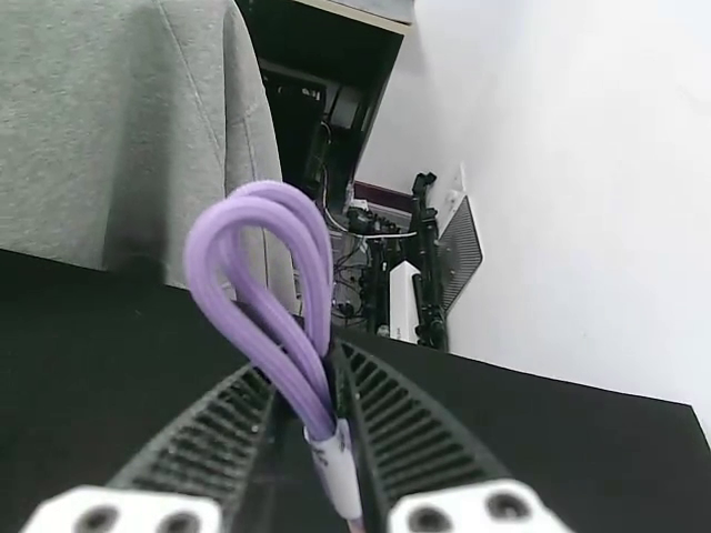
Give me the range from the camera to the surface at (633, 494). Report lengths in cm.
46.7
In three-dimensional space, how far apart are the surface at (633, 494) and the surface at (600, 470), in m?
0.034
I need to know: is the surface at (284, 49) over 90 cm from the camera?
Yes
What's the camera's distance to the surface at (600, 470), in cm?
47.7
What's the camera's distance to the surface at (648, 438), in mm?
521
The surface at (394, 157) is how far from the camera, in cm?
190.8
